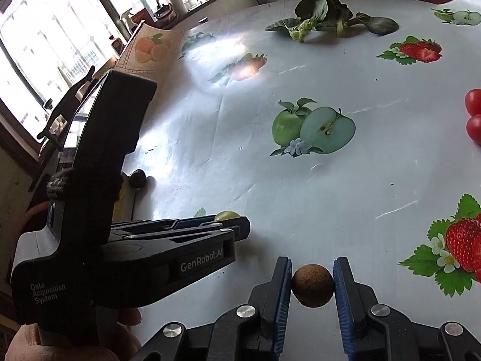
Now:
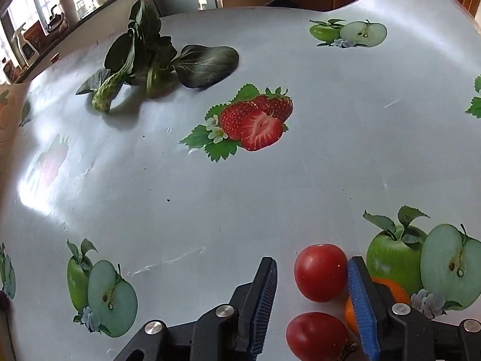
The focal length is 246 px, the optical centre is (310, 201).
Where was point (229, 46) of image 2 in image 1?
[386, 17]
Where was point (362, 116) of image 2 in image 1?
[479, 55]
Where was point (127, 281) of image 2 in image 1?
[347, 117]
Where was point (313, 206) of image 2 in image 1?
[465, 86]
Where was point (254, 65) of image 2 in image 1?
[408, 27]
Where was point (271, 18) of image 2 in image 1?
[406, 5]
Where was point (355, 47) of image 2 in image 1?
[464, 25]
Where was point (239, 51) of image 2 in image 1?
[394, 20]
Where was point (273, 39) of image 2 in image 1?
[414, 16]
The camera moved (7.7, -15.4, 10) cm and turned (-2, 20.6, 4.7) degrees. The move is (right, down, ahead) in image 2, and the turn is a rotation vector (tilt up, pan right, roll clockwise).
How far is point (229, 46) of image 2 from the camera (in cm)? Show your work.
Same point in image 1: (386, 17)
Lens distortion: too large to triangulate
Depth by eye ≈ 22.2 cm
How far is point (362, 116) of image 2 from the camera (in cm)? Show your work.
Same point in image 1: (479, 55)
Lens distortion: too large to triangulate
Depth by eye ≈ 18.7 cm
